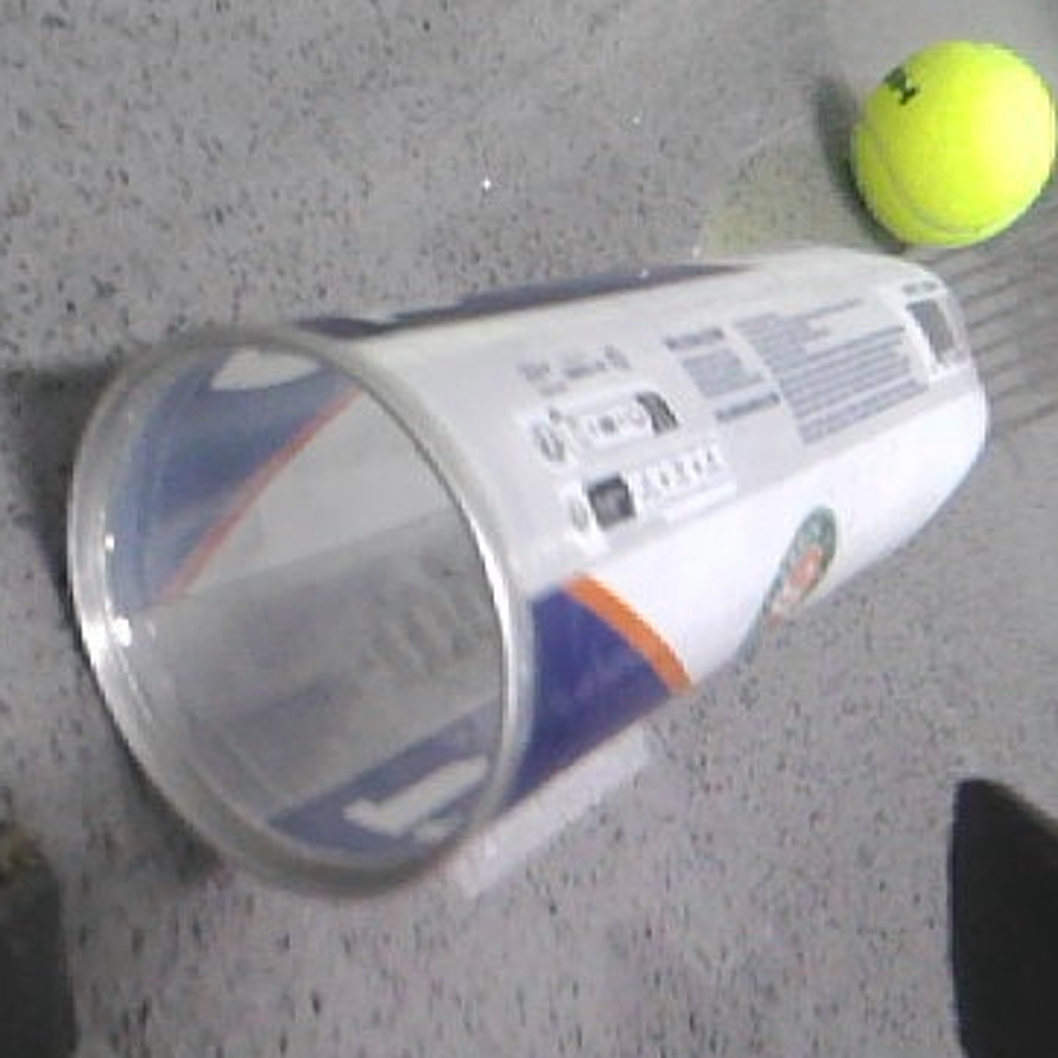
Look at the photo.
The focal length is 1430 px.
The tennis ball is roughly 6 cm across.
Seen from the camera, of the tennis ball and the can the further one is the tennis ball.
